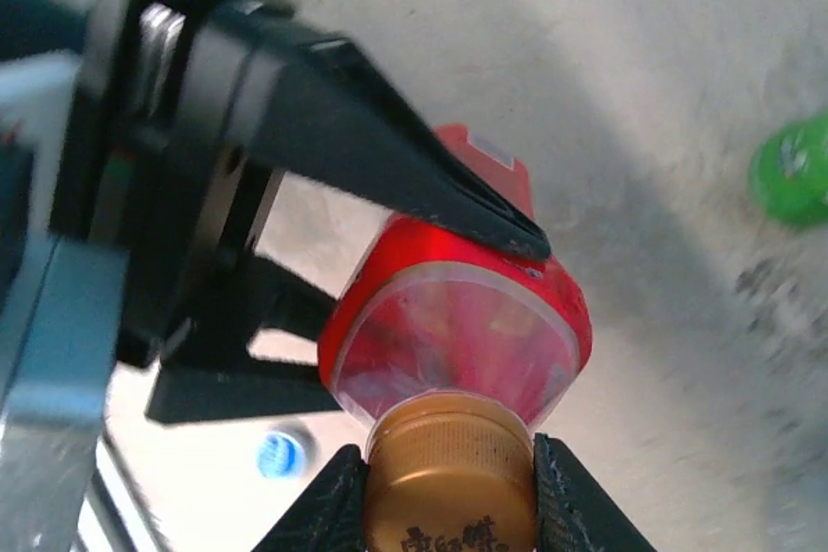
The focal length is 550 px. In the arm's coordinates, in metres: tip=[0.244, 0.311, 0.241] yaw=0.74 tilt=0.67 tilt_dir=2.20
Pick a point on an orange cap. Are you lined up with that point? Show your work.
Orange cap: at (448, 531)
Spot straight below the gripper: (453, 470)
Gap right in the picture ~ 0.000 m
Gap up in the picture ~ -0.008 m
Picture right, in the arm's axes = (cos(yaw), sin(yaw)) = (cos(0.74), sin(0.74)) = (0.738, 0.674)
Picture up, in the arm's axes = (-sin(yaw), cos(yaw)) = (-0.674, 0.738)
Move = gap right * picture right + gap up * picture up = 0.000 * (0.738, 0.674) + (-0.008) * (-0.674, 0.738) = (0.005, -0.006) m
Target = tip + move = (0.244, 0.311) + (0.005, -0.006) = (0.249, 0.305) m
Length of the move = sqrt(0.005**2 + (-0.006)**2) = 0.008 m
Lined up (within 0.02 m)? 0.008 < 0.02, so yes
